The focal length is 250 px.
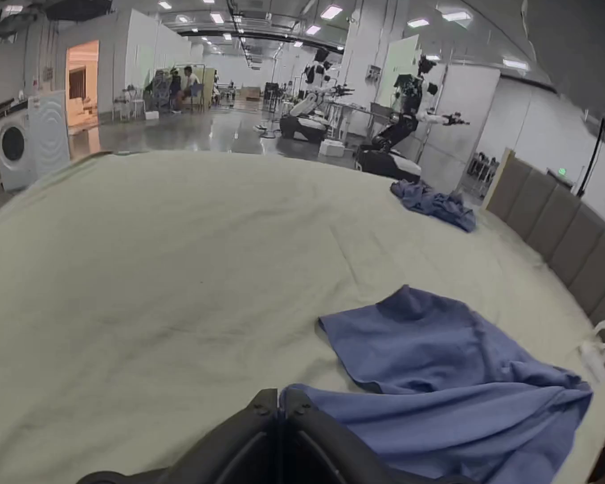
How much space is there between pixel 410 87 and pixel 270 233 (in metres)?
2.664

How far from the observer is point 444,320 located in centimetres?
27.8

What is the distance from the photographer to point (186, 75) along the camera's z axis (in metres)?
5.246

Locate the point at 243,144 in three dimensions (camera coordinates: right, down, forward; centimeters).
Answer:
(-75.9, -132.4, 320.8)

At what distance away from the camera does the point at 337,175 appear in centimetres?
84.6

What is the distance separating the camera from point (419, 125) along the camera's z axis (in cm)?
335.8

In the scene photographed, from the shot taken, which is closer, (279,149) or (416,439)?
(416,439)

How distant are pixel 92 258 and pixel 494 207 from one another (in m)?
1.601

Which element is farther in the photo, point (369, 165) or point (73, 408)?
point (369, 165)

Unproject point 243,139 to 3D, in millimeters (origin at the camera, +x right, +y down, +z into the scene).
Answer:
(-833, -1537, 3512)

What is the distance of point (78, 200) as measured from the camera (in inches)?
16.59

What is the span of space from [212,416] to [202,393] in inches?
0.92

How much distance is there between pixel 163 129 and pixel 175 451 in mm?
4829

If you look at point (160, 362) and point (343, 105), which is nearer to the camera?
point (160, 362)

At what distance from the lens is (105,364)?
6.70 inches

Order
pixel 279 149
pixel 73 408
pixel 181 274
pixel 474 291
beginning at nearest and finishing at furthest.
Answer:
pixel 73 408
pixel 181 274
pixel 474 291
pixel 279 149

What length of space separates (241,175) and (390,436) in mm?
648

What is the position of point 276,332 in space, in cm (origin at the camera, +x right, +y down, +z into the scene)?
(-2.7, 9.6, 25.8)

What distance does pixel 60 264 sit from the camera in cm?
25.7

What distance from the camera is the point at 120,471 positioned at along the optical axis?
9.8 centimetres

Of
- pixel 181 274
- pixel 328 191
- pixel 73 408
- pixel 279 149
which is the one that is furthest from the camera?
pixel 279 149

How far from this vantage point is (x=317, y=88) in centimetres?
343.9

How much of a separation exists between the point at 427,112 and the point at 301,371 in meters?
2.841
